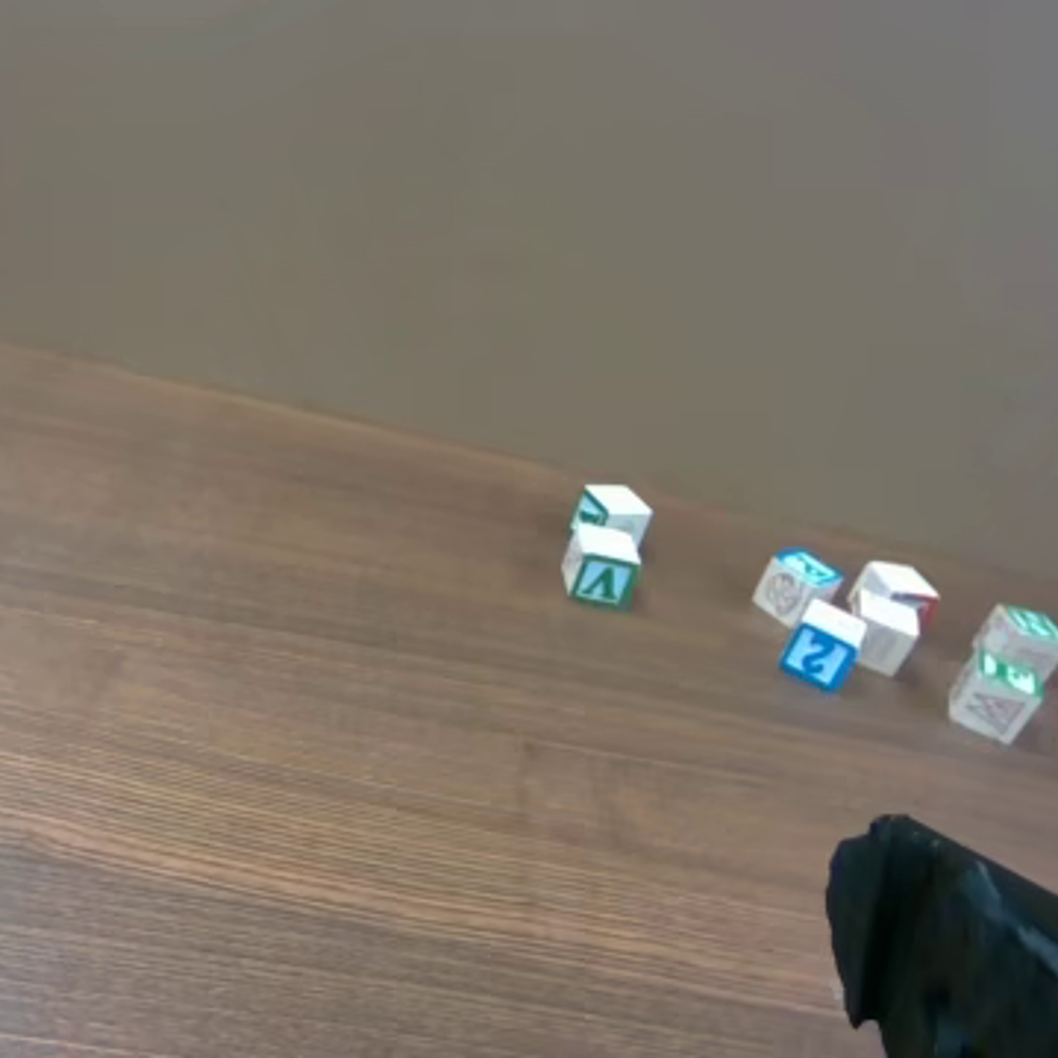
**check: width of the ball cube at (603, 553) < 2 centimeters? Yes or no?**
No

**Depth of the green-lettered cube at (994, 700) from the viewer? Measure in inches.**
18.3 inches

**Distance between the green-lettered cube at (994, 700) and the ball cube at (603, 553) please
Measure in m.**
0.203 meters

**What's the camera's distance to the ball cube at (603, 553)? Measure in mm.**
486 millimeters

